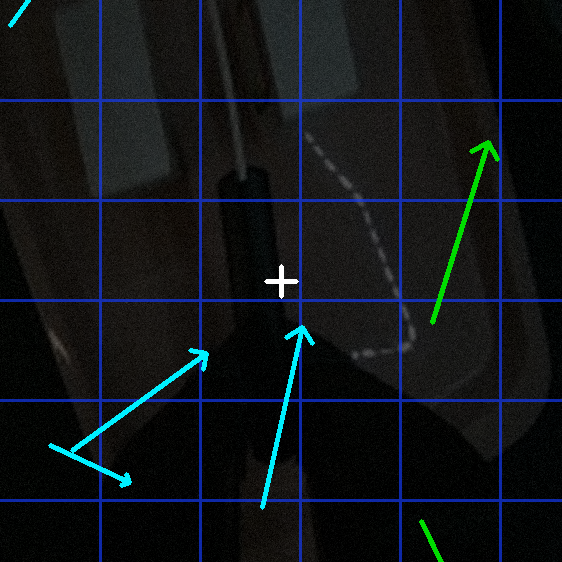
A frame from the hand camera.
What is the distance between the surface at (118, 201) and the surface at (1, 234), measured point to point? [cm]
Just about 3.7 centimeters.
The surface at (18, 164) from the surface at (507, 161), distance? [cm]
Approximately 14.9 centimeters.
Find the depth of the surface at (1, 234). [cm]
It's about 15.4 centimeters away.
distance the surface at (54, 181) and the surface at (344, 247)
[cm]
About 9.2 centimeters.
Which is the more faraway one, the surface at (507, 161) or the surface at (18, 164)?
The surface at (507, 161) is further away.
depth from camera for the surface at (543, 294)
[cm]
Depth: 18.9 centimeters.
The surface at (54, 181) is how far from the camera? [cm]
Roughly 15.3 centimeters.
